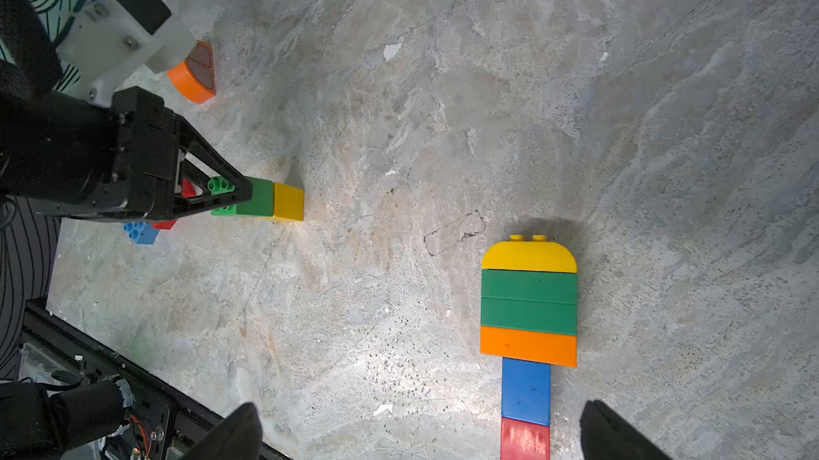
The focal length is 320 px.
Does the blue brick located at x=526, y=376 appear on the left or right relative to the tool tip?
right
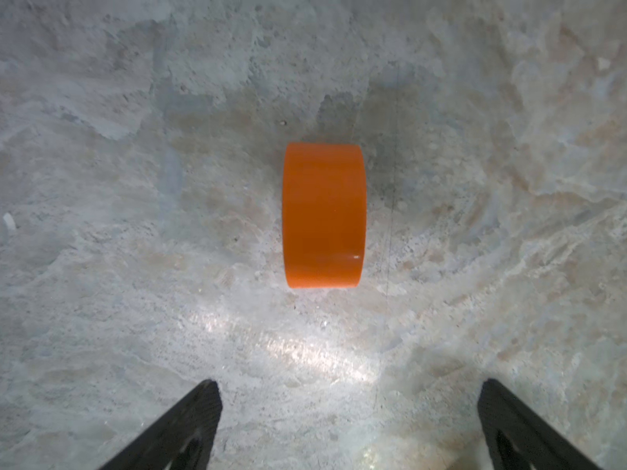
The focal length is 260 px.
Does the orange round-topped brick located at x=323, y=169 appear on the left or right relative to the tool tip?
left
